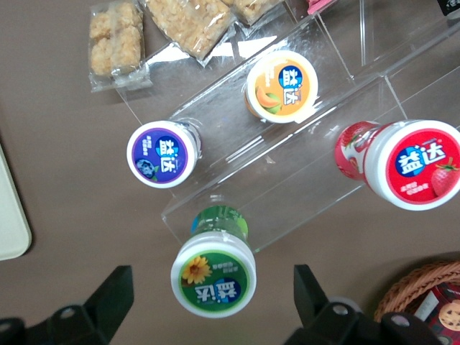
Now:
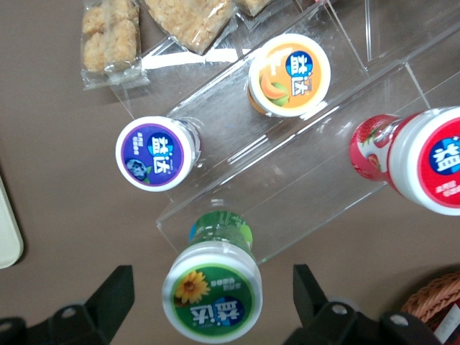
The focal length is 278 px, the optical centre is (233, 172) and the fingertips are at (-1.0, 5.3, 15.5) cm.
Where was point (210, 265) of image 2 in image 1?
[212, 251]
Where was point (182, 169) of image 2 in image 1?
[186, 168]
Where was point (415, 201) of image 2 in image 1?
[385, 198]
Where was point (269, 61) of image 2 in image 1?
[264, 74]
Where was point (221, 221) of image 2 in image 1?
[220, 215]
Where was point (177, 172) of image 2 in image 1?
[181, 171]
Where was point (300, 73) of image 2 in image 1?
[291, 85]
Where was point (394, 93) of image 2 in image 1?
[374, 102]
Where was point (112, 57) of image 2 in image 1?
[118, 61]
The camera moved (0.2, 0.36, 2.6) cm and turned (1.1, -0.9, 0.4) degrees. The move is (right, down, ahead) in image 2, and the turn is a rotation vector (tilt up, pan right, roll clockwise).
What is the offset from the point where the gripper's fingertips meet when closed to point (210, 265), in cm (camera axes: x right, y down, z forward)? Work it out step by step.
In image 1: (212, 251)
Lens distortion: small
Without the rotation = (212, 251) rotated by (-1.1, 0.9, -0.4) degrees = (217, 257)
Parallax in y = 257 - 265 = -8 px, too small to triangulate
Depth by eye: about 14.4 cm
Right of the camera = (x - centre x) * depth / focal length = (210 - 233) * 14.4 / 278 = -1.2 cm
Down from the camera = (y - centre y) * depth / focal length = (265 - 172) * 14.4 / 278 = 4.8 cm
From the fingertips = (right, down, depth) - fingertips = (-1.2, 4.8, 14.4) - (-1.0, 5.3, 15.5) = (-0.2, -0.5, -1.1) cm
If I closed now, would that point be between the fingertips? yes
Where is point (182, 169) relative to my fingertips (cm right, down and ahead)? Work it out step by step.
In image 1: (186, 168)
Lens distortion: small
Without the rotation = (186, 168) rotated by (-1.1, 0.9, -0.4) degrees = (190, 174)
Parallax in x = 190 - 182 = 8 px, too small to triangulate
Depth by eye: about 19.8 cm
Right of the camera = (x - centre x) * depth / focal length = (182 - 233) * 19.8 / 278 = -3.6 cm
Down from the camera = (y - centre y) * depth / focal length = (169 - 172) * 19.8 / 278 = -0.2 cm
From the fingertips = (right, down, depth) - fingertips = (-3.6, -0.2, 19.8) - (-1.0, 5.3, 15.5) = (-2.6, -5.5, 4.3) cm
If I closed now, would that point be between the fingertips? no
